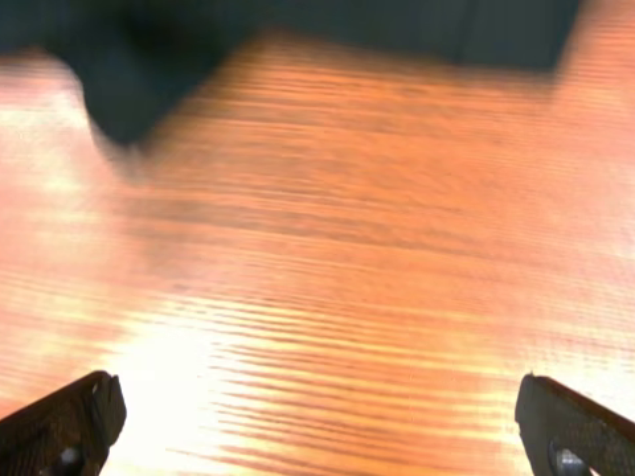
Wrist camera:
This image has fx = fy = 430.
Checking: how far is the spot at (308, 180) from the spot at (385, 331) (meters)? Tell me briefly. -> The distance from the spot at (308, 180) to the spot at (385, 331) is 0.10 m.
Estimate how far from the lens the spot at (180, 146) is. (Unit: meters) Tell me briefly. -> The spot at (180, 146) is at a depth of 0.26 m.
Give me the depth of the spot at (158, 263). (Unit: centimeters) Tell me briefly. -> Looking through the camera, the spot at (158, 263) is about 27 cm away.
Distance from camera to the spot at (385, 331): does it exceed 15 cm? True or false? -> True.
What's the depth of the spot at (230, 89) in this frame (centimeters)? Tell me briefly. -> The spot at (230, 89) has a depth from the camera of 25 cm.
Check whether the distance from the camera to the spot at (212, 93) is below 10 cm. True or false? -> False.
